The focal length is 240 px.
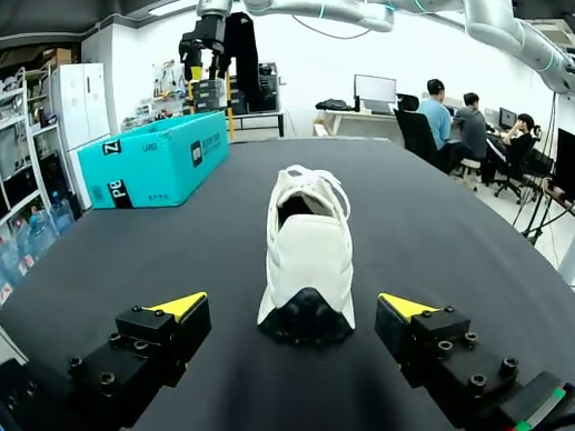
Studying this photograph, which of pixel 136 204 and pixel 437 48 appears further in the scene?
pixel 437 48

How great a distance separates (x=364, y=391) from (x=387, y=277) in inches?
5.75

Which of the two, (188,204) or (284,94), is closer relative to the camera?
(188,204)

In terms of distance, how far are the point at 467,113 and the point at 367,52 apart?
156.2 centimetres

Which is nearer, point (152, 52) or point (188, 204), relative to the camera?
point (188, 204)

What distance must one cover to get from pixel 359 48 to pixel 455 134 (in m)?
1.71

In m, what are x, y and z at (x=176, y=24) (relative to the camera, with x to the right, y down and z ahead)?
(-1.690, -2.815, 2.331)

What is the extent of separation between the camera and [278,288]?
16.3 cm

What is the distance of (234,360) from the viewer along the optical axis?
174 mm

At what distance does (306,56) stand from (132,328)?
3.33 m

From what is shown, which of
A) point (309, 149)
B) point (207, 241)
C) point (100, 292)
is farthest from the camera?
point (309, 149)

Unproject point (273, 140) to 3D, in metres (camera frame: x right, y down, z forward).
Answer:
(-0.062, -0.315, 0.954)

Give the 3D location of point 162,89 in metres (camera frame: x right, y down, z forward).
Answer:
(-1.900, -1.886, 2.815)

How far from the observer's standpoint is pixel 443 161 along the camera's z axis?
77.41 inches

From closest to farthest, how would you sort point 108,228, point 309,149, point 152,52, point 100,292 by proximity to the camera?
1. point 100,292
2. point 108,228
3. point 309,149
4. point 152,52

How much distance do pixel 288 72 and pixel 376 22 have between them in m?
2.59

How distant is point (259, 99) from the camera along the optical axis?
2475 millimetres

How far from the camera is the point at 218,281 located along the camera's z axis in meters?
0.26

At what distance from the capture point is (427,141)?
177.3 cm

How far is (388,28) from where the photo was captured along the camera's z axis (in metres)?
0.51

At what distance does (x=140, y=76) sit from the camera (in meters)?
2.65

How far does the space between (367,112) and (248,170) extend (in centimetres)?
241.2

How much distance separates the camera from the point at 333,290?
0.16m
